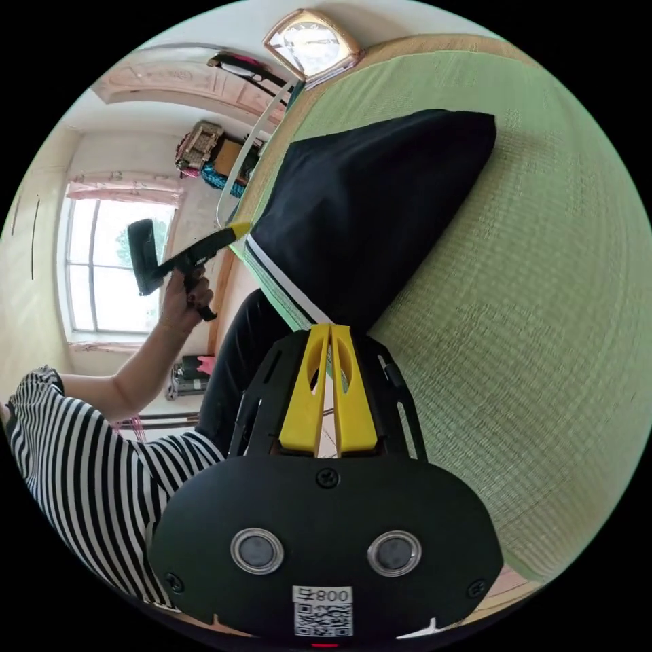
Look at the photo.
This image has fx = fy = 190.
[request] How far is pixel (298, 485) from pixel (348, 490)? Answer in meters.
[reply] 0.014 m
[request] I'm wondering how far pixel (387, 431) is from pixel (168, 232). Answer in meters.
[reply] 2.627 m
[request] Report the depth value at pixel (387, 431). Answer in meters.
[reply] 0.062 m
